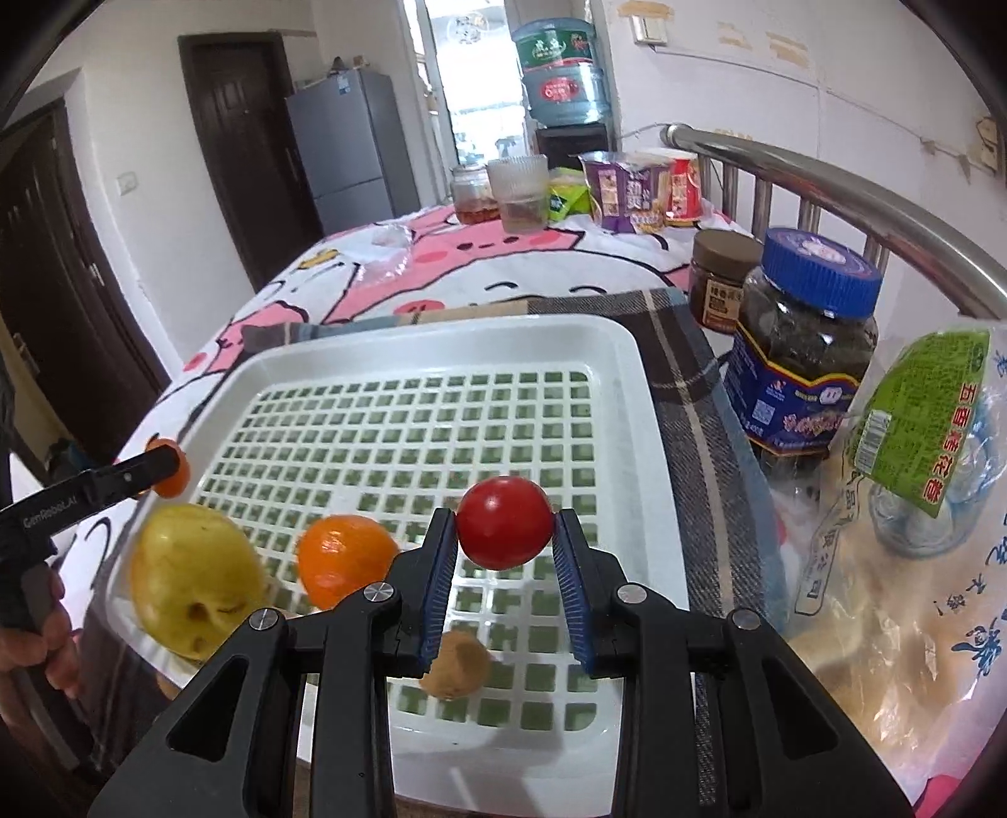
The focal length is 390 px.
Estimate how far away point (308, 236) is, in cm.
201.0
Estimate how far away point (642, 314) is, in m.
0.293
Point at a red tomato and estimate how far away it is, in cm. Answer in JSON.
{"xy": [505, 521], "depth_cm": 11.0}
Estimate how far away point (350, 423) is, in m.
0.239
